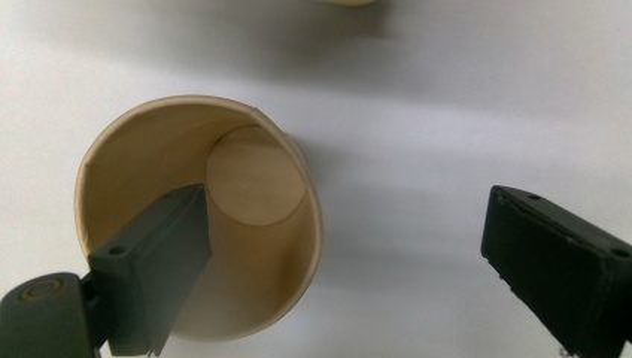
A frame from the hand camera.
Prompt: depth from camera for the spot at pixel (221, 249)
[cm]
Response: 14.7 cm.

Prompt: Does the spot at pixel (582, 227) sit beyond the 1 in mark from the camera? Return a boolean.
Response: True

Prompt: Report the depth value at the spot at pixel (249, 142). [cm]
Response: 16.4 cm.

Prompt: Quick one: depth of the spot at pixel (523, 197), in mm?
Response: 85 mm.

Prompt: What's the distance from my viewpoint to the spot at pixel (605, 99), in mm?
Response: 154 mm.

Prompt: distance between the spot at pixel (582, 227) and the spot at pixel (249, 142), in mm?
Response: 134 mm.

